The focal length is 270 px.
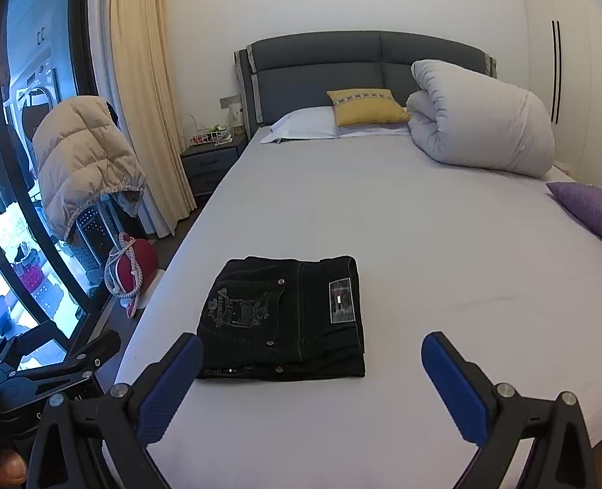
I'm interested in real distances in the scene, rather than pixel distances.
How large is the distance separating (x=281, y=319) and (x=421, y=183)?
0.73m

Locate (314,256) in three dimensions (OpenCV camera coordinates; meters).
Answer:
(0.030, 0.027, 0.590)

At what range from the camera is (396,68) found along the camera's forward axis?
1.84 m

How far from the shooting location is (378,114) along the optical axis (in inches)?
59.10

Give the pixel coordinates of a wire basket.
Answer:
(206,133)

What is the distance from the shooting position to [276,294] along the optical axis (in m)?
0.43

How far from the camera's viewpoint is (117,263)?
1.25 metres

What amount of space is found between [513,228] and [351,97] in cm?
138.0

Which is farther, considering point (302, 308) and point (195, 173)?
point (195, 173)

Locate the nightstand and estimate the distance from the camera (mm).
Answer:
(208, 163), 2227 mm

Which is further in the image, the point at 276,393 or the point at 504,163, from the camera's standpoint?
the point at 504,163

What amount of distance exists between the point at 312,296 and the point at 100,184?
3.697 ft

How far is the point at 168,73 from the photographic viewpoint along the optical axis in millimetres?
1793

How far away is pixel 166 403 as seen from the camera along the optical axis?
0.07 m

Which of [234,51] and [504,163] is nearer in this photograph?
[504,163]

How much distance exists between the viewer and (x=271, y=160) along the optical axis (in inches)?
49.94

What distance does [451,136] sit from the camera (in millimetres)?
923

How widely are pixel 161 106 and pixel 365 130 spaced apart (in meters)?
1.62

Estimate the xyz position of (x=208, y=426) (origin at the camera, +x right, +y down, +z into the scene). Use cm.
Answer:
(-13.1, 25.1, 29.0)
